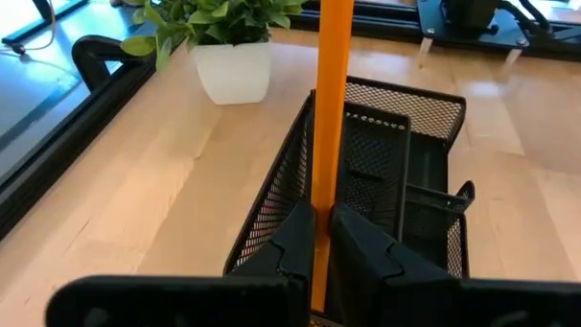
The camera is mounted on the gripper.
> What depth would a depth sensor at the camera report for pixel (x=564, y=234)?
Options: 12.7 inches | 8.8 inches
8.8 inches
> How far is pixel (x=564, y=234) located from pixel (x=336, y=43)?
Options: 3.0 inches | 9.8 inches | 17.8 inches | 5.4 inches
9.8 inches
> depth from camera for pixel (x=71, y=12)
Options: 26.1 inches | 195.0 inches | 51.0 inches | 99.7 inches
99.7 inches
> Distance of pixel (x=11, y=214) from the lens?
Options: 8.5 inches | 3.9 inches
8.5 inches
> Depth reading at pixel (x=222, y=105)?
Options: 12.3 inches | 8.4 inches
12.3 inches
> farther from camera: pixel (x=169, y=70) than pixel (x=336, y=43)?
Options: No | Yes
Yes
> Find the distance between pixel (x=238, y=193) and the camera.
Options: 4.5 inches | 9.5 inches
9.5 inches
